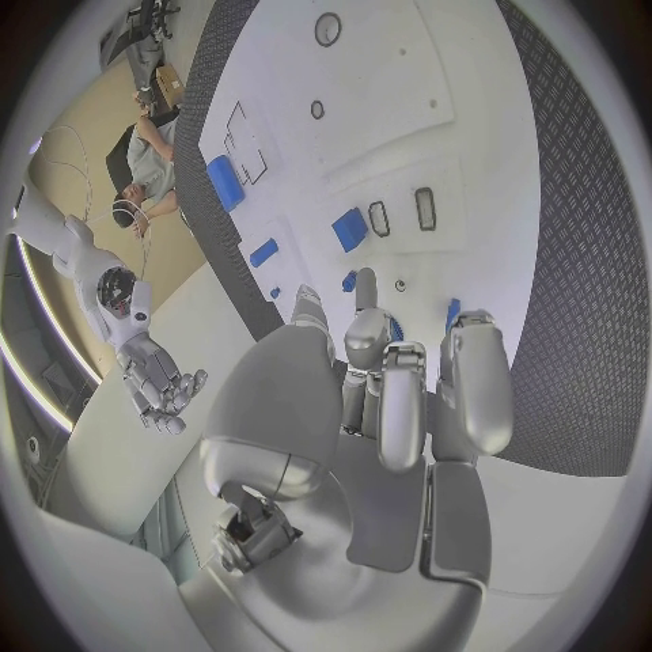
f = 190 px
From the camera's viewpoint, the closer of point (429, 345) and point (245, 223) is point (429, 345).
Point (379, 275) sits 17.1 centimeters from the camera.
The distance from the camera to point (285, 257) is 23.1 centimeters.
